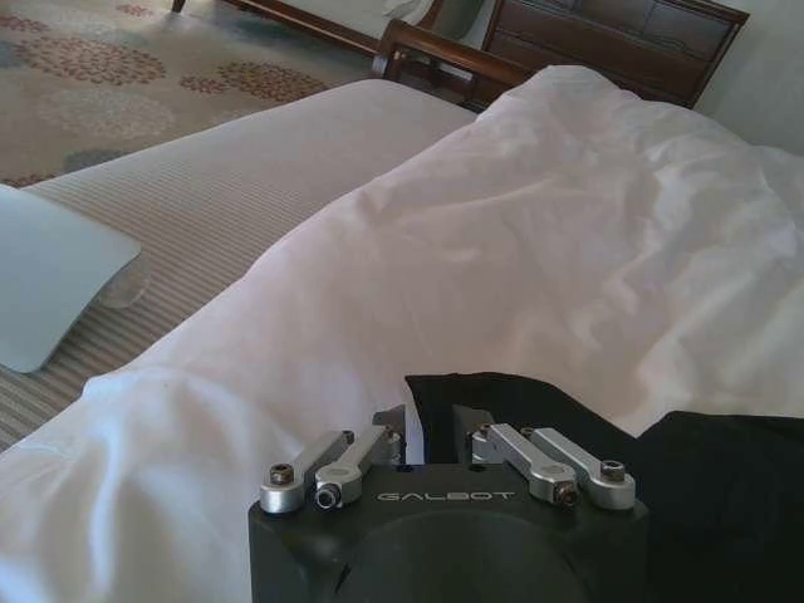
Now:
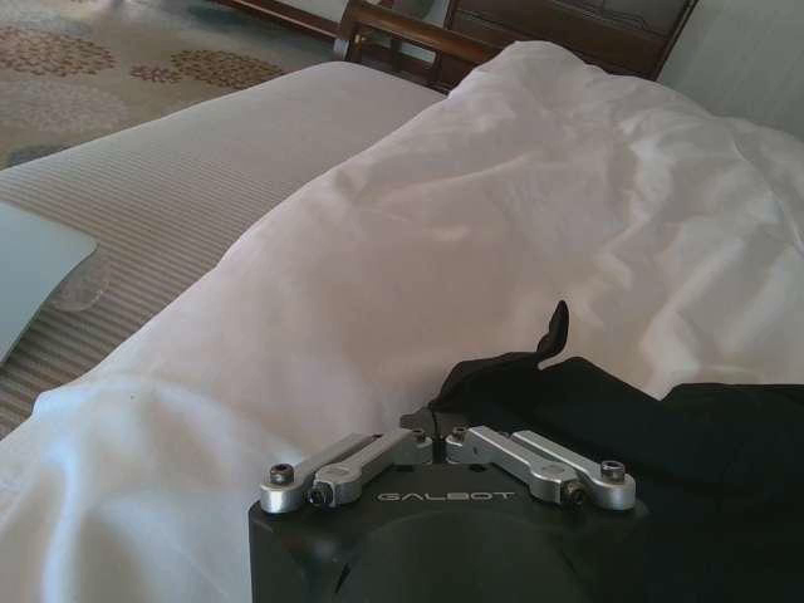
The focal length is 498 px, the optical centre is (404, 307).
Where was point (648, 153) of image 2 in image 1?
[671, 182]
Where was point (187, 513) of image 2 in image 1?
[206, 486]
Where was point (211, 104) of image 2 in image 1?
[252, 119]
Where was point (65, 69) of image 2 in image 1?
[121, 78]
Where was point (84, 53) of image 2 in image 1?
[139, 63]
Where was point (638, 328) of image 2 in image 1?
[638, 353]
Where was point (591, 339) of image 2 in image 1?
[587, 362]
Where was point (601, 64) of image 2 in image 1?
[638, 87]
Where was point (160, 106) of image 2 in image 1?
[205, 115]
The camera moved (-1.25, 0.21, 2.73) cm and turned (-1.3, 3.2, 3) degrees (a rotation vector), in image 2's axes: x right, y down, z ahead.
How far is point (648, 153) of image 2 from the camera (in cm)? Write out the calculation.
Match in image 1: (671, 182)
Lens distortion: small
Corrected for the turn = (671, 182) rotated by (1.3, -3.2, -3) degrees = (631, 161)
Disparity in x = 631 - 648 = -17 px
Pixels from centre = 631 - 404 = 227 px
Depth = (focal length × move right - pixels from centre × move ahead) / disparity = (498 × (-1.25) - 227 × 2.73) / (-17) = (-622.5 - 619.71) / (-17) = -1242.21 / (-17) = 73.1 cm
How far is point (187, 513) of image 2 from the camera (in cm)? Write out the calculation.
Match in image 1: (206, 486)
Lens distortion: small
Corrected for the turn = (206, 486) rotated by (1.3, -3.2, -3) degrees = (184, 488)
Disparity in y = 488 - 513 = -25 px
Pixels from centre = 488 - 307 = 181 px
Depth = (focal length × move down - pixels from centre × move ahead) / disparity = (498 × 0.21 - 181 × 2.73) / (-25) = (104.58 - 494.13) / (-25) = -389.55 / (-25) = 15.6 cm
